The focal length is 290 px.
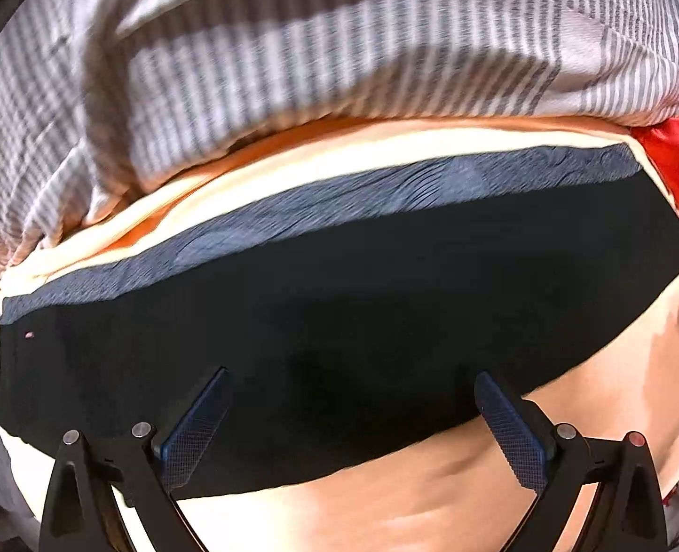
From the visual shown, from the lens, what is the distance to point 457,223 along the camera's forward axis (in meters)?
0.162

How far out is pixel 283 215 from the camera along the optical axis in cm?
18.5

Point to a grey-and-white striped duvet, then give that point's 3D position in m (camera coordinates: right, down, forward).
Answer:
[302,57], at (-0.020, -0.109, 0.114)

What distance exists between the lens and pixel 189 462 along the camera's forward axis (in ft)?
0.224

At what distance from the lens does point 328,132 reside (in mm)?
174

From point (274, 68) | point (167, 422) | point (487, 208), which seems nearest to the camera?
point (167, 422)

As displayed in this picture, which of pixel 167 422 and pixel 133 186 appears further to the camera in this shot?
pixel 133 186

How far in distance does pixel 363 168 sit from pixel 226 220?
0.102 m

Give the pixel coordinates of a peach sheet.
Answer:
[396, 504]

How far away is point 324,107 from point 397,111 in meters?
0.046

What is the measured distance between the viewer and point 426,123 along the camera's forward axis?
0.170 meters

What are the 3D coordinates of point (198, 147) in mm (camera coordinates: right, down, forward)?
(-87, -79, 151)

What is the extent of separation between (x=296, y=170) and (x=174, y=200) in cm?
10.2

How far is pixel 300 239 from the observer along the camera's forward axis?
0.174 metres

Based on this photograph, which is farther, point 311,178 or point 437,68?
point 311,178

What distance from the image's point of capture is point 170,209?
7.96 inches

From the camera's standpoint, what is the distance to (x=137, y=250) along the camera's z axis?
0.681 feet

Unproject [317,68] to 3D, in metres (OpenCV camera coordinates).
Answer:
(-0.012, -0.106, 0.120)

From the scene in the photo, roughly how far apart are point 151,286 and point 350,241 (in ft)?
0.501
